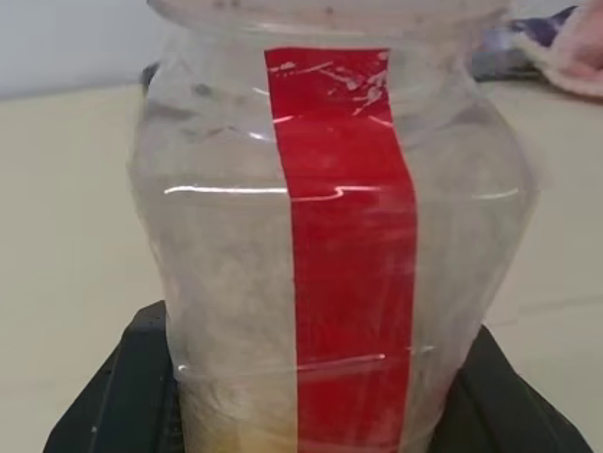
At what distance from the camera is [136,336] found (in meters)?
0.070

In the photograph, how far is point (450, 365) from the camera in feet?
0.219

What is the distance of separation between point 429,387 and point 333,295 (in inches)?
0.66

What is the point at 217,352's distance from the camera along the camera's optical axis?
0.063 metres

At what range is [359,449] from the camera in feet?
0.215

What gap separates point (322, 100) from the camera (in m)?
0.067

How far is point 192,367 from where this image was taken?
0.064 m

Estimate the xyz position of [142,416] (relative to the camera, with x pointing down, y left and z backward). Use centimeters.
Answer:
(2.0, 1.7, -5.9)

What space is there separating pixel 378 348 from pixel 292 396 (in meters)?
0.011

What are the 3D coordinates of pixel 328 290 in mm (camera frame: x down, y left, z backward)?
(7, -3, -60)

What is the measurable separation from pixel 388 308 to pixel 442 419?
19 mm

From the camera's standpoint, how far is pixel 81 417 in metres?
0.059

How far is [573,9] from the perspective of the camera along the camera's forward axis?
1.732 feet

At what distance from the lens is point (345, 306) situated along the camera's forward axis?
0.198 ft

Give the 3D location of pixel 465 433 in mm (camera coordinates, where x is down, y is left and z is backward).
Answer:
(23, -18, -64)

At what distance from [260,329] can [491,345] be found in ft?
0.098
